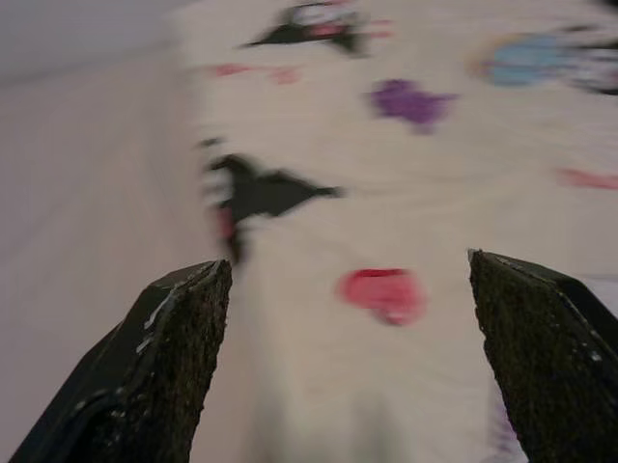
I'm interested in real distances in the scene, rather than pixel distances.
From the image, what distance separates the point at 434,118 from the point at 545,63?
0.640 feet

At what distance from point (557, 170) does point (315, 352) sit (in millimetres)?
316

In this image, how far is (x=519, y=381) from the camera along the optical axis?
0.082 metres

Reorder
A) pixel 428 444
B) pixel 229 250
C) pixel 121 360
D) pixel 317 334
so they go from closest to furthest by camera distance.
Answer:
pixel 121 360 → pixel 428 444 → pixel 317 334 → pixel 229 250

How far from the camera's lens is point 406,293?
13.01 inches

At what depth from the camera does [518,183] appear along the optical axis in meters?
0.403

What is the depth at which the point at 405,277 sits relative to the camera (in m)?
0.341

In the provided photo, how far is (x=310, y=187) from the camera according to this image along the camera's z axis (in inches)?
16.78

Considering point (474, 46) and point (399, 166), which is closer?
point (399, 166)

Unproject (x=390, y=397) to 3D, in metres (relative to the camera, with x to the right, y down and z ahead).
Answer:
(0.055, 0.118, 0.283)

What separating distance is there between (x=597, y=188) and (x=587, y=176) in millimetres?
19

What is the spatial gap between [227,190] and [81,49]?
0.642 m

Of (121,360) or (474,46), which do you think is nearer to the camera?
(121,360)

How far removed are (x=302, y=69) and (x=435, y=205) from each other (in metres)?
0.305

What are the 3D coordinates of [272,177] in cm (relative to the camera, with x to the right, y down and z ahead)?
(-4.5, -6.1, 44.0)

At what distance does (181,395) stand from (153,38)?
93.2 centimetres

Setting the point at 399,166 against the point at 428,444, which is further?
the point at 399,166

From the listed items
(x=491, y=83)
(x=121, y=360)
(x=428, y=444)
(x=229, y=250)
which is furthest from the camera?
(x=491, y=83)

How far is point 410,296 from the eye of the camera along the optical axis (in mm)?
329

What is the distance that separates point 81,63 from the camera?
32.85 inches

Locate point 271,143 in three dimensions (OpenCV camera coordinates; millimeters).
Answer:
(-50, -108, 476)

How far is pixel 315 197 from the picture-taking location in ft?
1.366

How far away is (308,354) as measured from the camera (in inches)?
12.12
